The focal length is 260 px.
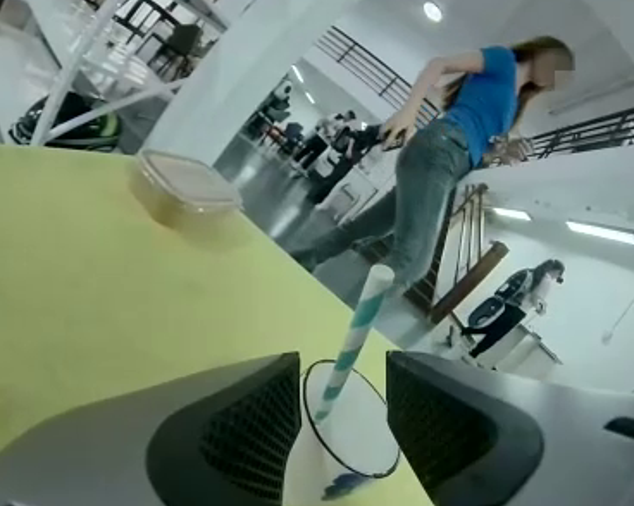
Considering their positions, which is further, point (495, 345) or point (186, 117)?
point (495, 345)

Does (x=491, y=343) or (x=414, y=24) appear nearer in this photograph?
(x=491, y=343)

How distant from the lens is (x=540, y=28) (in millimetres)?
2792

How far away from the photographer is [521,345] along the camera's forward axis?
2593 mm

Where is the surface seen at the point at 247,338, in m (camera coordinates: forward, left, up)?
(0.272, 0.074, -0.091)

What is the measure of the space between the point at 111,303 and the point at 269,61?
1.11m

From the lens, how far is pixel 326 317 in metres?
0.42

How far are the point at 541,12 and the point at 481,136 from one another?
5.43 meters

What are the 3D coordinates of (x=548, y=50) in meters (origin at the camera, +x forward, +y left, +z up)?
(0.588, -0.882, 0.762)

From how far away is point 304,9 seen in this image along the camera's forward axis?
0.77 m

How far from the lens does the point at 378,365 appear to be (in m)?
0.41

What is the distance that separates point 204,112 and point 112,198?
867 millimetres

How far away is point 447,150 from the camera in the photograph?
73.4 centimetres

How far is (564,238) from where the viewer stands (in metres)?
3.03

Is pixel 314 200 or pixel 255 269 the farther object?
pixel 314 200

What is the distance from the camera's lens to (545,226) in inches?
138.23

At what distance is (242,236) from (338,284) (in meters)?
1.51

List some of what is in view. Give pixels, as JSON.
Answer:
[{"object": "cup", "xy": [347, 456]}]
